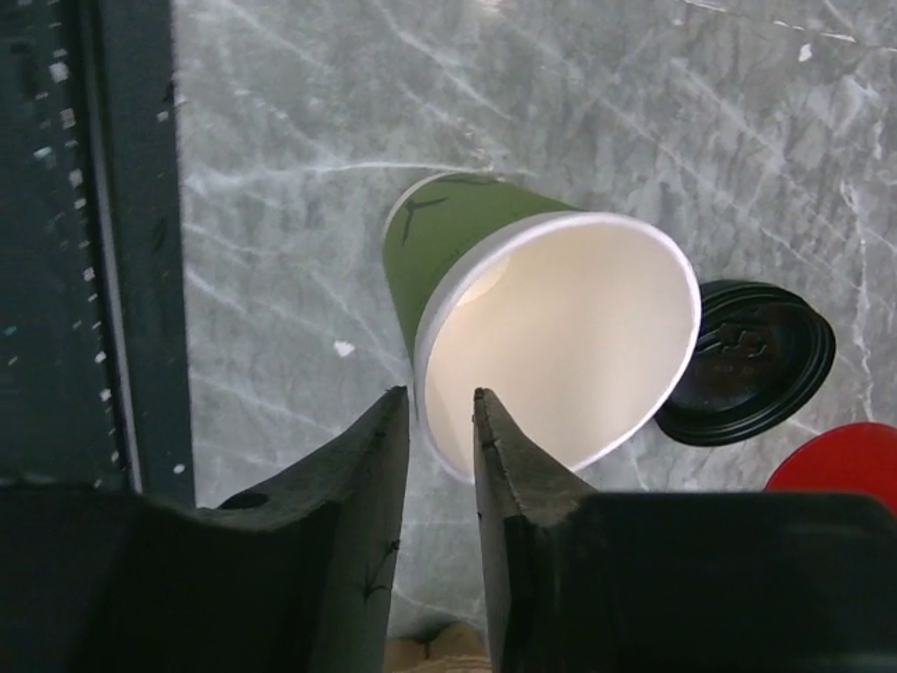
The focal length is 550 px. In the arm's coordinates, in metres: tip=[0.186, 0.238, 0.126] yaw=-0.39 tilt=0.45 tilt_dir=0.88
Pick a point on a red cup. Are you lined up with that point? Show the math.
Red cup: at (851, 459)
Spot straight below the gripper: (413, 262)
Offset right in the image ≈ 0.251 m
Offset up in the image ≈ -0.127 m
Image right, in the arm's axes = (cos(yaw), sin(yaw)) = (cos(-0.39), sin(-0.39)) = (0.925, -0.380)
Image up, in the arm's axes = (-sin(yaw), cos(yaw)) = (0.380, 0.925)
Move = offset right * image right + offset up * image up = 0.251 * (0.925, -0.380) + (-0.127) * (0.380, 0.925) = (0.184, -0.213) m
Goal = tip + move = (0.186, 0.238) + (0.184, -0.213) = (0.370, 0.025) m
Length of the move = sqrt(0.184^2 + (-0.213)^2) = 0.281 m
Lined up (within 0.02 m)? 0.281 >= 0.02, so no
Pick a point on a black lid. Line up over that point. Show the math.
Black lid: at (764, 351)
Spot straight below the gripper: (413, 262)
Offset right in the image ≈ 0.175 m
Offset up in the image ≈ -0.049 m
Image right, in the arm's axes = (cos(yaw), sin(yaw)) = (cos(-0.39), sin(-0.39)) = (0.925, -0.380)
Image up, in the arm's axes = (-sin(yaw), cos(yaw)) = (0.380, 0.925)
Move = offset right * image right + offset up * image up = 0.175 * (0.925, -0.380) + (-0.049) * (0.380, 0.925) = (0.143, -0.112) m
Goal = tip + move = (0.186, 0.238) + (0.143, -0.112) = (0.329, 0.126) m
Length of the move = sqrt(0.143^2 + (-0.112)^2) = 0.182 m
Lined up already (within 0.02 m)? 0.182 >= 0.02, so no
